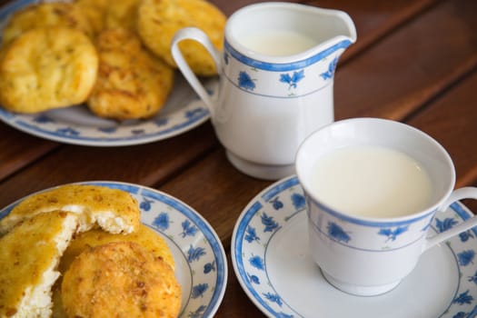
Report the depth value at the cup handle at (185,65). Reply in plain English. Its depth is about 653mm.
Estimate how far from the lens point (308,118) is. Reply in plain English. 621mm or so.
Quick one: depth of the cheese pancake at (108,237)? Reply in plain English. Estimated at 564mm.
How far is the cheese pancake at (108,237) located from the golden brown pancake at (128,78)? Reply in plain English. Roughly 163mm in a straight line.
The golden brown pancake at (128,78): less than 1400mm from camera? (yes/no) Yes
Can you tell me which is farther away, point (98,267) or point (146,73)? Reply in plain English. Point (146,73) is further.
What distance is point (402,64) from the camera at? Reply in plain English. 744mm, roughly.
